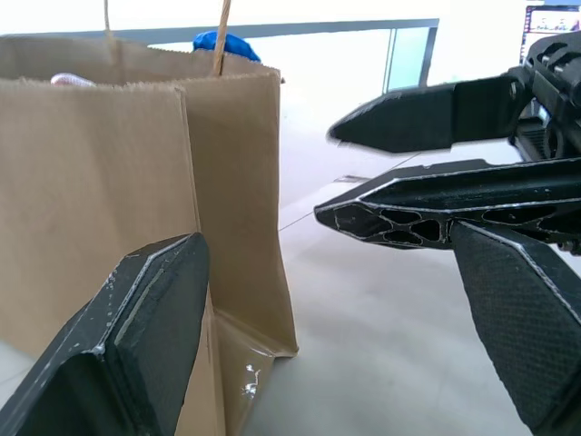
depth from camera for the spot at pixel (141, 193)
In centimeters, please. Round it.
10 cm

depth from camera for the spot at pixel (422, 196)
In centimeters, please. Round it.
10 cm

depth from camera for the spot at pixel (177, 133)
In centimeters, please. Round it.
9 cm

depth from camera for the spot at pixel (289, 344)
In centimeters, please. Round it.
20 cm

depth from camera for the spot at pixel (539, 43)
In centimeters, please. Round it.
14 cm

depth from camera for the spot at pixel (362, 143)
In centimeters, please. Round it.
16 cm

